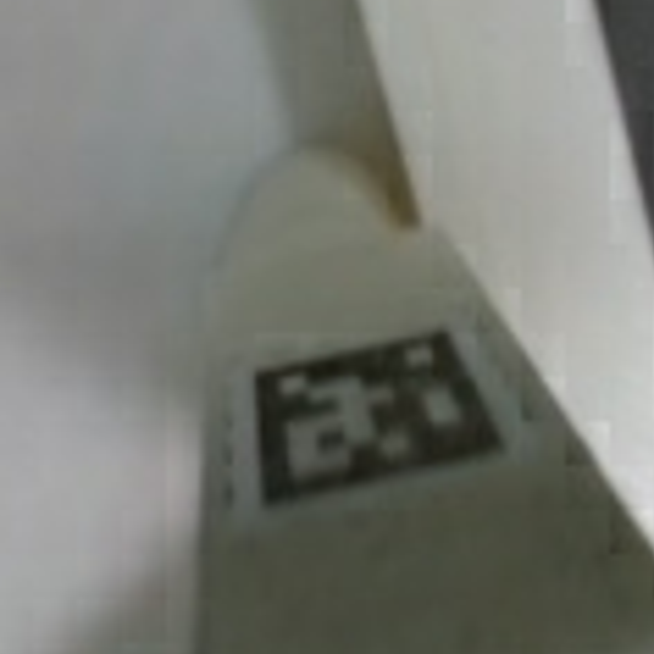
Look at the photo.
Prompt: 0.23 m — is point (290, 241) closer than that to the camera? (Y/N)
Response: Y

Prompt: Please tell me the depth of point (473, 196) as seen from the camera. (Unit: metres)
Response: About 0.112 m

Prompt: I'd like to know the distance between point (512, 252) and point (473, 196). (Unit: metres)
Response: About 0.007 m

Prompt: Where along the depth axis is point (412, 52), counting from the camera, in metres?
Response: About 0.108 m

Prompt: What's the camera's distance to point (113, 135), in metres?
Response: About 0.134 m

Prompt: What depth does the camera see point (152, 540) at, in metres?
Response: About 0.146 m

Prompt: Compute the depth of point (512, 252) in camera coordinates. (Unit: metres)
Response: About 0.113 m

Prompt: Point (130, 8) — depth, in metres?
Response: About 0.131 m

